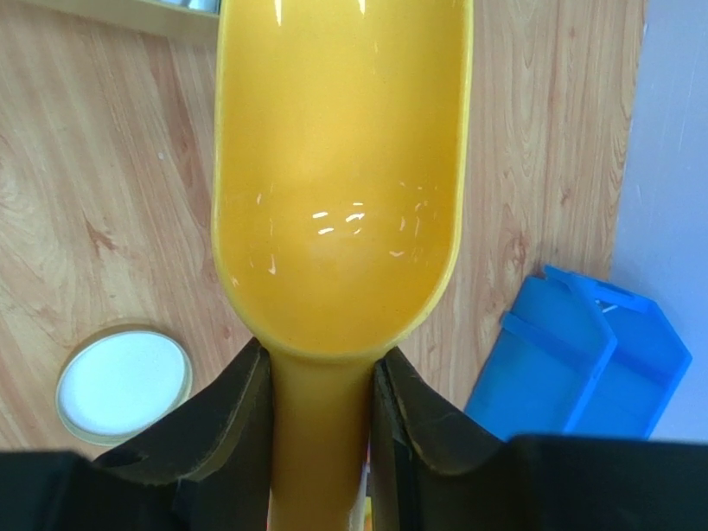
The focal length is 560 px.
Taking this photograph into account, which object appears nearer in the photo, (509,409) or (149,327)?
(149,327)

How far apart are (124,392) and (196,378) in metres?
0.050

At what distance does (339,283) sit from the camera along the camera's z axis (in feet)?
0.416

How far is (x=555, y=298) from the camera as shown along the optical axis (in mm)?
527

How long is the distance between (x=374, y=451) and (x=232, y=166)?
0.219 feet

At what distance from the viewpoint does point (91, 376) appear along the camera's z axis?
1.112 feet

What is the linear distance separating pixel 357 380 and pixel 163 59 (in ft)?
0.814

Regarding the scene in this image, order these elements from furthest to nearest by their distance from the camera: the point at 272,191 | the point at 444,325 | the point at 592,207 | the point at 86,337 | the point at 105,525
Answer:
the point at 592,207 → the point at 444,325 → the point at 86,337 → the point at 272,191 → the point at 105,525

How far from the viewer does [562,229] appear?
0.568 meters

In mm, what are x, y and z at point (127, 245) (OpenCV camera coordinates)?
(-136, -12, 326)

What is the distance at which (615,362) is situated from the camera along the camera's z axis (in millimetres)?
604

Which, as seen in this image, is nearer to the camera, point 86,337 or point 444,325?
point 86,337

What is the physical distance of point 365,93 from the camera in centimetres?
12.3

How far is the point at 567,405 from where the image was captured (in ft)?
1.598

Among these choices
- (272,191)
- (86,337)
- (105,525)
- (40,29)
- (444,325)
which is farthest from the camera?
(444,325)

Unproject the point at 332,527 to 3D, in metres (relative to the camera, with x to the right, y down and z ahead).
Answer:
(-0.005, 0.061, 0.129)

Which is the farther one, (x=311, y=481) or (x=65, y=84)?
(x=65, y=84)

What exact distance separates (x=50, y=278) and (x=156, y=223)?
67 mm

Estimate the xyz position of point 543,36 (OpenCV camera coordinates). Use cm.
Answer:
(15.0, -18.2, 45.8)

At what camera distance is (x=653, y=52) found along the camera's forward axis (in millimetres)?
528

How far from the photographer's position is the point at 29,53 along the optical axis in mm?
265

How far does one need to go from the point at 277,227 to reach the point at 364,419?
0.160 ft

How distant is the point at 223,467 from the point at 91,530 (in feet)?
0.101
